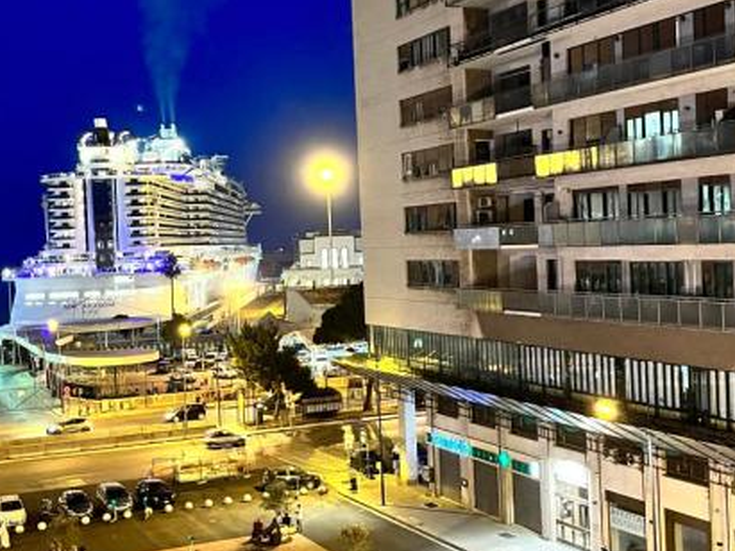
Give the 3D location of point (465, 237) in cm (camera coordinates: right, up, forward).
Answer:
(380, 149, 3801)

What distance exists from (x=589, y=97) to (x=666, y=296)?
724cm

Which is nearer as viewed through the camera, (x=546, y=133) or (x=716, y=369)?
(x=716, y=369)

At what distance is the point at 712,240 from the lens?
2703 cm

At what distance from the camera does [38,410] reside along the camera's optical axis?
68825 mm

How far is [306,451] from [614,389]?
968 inches

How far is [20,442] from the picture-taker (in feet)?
181

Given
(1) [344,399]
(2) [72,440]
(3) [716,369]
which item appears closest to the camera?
(3) [716,369]

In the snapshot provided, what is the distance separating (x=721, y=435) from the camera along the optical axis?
27.0 metres

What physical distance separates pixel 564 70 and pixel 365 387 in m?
39.3

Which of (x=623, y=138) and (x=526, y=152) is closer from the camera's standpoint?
(x=623, y=138)

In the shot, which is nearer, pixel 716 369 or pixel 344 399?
pixel 716 369

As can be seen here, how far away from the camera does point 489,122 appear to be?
37.6 m

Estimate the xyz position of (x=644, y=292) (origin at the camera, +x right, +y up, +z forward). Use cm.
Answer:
(849, -52, 3017)

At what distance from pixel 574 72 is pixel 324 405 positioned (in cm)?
3578

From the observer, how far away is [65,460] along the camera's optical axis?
5288cm

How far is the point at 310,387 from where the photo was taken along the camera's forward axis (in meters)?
64.1

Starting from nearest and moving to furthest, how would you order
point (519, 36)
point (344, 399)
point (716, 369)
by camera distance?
1. point (716, 369)
2. point (519, 36)
3. point (344, 399)

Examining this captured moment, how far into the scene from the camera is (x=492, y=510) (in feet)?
128

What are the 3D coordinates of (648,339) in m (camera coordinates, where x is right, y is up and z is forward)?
(8.45, -1.91, 29.67)

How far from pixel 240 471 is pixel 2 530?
1328cm

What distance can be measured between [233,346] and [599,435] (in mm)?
35708

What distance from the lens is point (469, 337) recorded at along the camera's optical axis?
39.5 m
